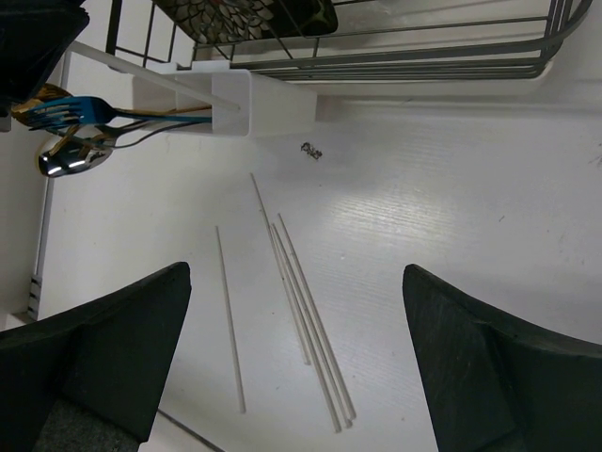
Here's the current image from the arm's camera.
The z-distance from the camera to point (421, 347) is 12.3 centimeters.
Looking through the camera, point (226, 70) is about 28.6 centimeters away.
From the viewpoint of this photo, point (324, 156) is 40.6 centimeters away.
Along the camera's viewing axis, point (545, 417) is 6.1 centimeters out.
